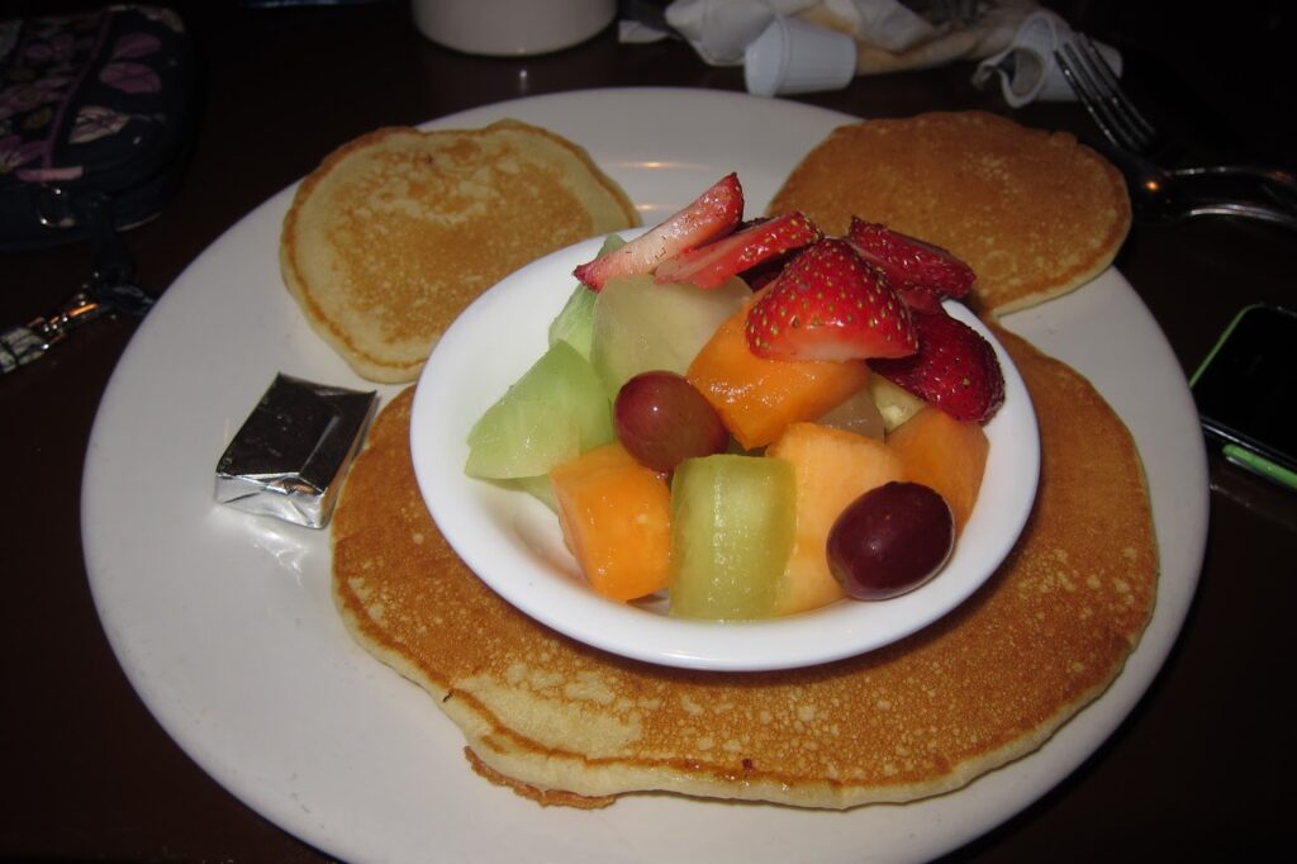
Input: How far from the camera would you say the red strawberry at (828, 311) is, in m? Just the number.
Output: 0.254
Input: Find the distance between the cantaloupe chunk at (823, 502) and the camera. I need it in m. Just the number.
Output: 0.255
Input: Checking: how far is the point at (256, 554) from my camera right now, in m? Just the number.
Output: 0.318
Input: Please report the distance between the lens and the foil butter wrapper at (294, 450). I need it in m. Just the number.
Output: 0.324
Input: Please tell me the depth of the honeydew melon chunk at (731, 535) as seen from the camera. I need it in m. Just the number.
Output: 0.250
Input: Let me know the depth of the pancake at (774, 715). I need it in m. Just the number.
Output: 0.278
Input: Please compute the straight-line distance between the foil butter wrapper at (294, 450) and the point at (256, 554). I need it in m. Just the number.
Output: 0.028
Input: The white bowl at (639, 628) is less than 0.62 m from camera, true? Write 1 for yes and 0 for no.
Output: 1
